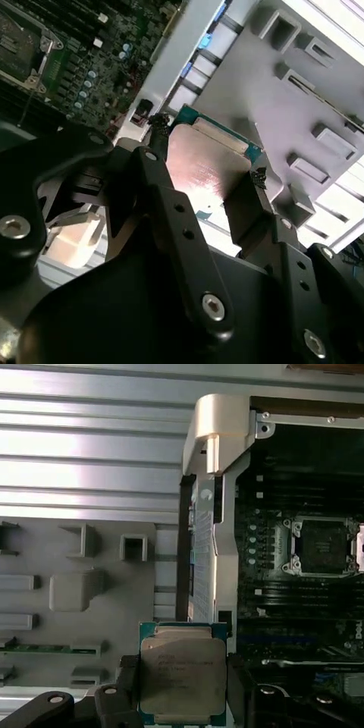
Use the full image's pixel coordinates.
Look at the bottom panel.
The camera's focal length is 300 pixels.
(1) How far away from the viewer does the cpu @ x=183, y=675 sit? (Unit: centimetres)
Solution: I'd say 14.9 cm.
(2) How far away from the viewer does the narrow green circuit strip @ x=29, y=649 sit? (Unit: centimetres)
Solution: I'd say 34.5 cm.
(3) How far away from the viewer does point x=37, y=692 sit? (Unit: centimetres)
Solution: I'd say 36.0 cm.
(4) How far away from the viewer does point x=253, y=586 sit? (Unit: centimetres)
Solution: I'd say 37.3 cm.
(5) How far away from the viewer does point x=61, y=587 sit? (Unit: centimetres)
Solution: I'd say 22.9 cm.
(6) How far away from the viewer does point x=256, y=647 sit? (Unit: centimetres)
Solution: I'd say 34.3 cm.
